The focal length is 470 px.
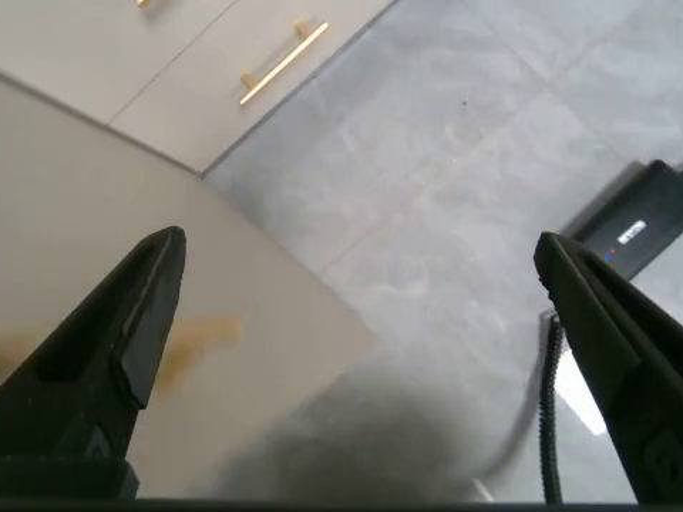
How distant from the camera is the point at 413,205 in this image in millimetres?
763

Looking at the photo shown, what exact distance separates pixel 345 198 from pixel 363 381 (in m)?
0.305

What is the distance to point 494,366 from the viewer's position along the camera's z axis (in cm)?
72.8

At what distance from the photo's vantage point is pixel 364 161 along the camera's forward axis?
30.69 inches

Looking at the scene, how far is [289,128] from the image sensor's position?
79.7 cm

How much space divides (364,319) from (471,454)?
0.265 metres

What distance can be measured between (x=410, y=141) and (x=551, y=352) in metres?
0.391

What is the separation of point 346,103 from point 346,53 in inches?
3.20

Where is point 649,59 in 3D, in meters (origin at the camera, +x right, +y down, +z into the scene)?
(0.467, -0.300, 0.715)

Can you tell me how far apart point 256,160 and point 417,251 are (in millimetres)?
319

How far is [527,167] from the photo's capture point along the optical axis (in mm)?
735

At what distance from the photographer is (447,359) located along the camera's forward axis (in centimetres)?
74.2

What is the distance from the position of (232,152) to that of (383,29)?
32.7cm

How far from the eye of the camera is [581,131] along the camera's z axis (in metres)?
0.725

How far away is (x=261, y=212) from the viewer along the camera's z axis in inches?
32.09

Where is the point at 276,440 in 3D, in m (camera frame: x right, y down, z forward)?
(-0.111, 0.313, 0.788)

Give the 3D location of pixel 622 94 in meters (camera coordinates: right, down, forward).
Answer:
(0.429, -0.247, 0.719)

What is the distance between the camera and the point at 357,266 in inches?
30.51
